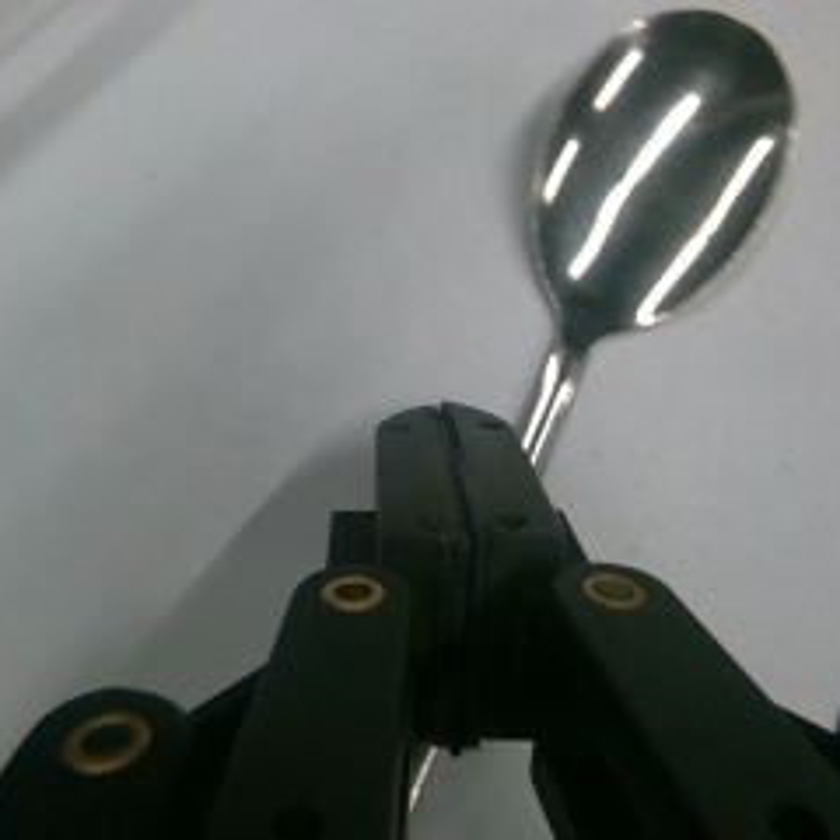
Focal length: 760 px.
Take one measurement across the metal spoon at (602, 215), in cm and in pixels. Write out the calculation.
Actual size ≈ 3.3 cm
Edges: (540, 171), (702, 287)
Size in pixels = √((702 - 540)² + (287 - 171)²) = 199 px
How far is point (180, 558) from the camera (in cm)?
10.8
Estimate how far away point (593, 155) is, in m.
0.123
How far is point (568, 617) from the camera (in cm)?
6.6
